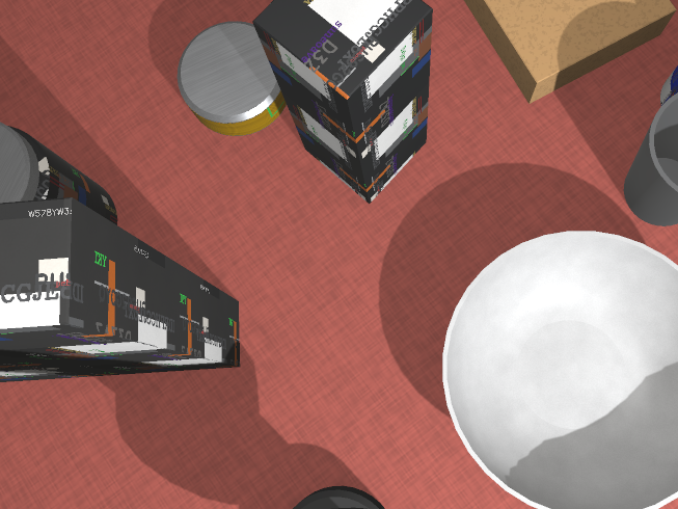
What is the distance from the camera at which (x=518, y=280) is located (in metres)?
0.51

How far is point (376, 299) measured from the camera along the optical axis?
0.54 metres

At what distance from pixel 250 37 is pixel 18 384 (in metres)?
0.32

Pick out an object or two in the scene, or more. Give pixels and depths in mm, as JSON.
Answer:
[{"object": "can", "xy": [229, 80], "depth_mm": 550}, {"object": "box", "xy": [72, 298], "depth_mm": 276}]

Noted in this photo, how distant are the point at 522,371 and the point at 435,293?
8.5 cm

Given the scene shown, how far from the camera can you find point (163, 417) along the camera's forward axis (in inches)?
21.08

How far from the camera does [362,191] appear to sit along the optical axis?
532 millimetres

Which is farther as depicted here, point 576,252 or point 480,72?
point 480,72

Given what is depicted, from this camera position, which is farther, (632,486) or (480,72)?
(480,72)

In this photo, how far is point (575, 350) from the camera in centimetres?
51.1

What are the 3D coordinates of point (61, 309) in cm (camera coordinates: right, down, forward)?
(-10.5, 2.1, 27.3)

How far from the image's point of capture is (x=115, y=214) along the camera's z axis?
564 millimetres

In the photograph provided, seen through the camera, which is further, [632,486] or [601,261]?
[601,261]

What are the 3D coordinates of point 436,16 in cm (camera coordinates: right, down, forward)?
(8.0, -19.4, 58.2)

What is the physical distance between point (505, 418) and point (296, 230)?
209mm

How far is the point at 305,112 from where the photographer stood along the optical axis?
1.518ft

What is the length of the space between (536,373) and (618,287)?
8.5 centimetres

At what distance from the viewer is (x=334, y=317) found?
21.19 inches
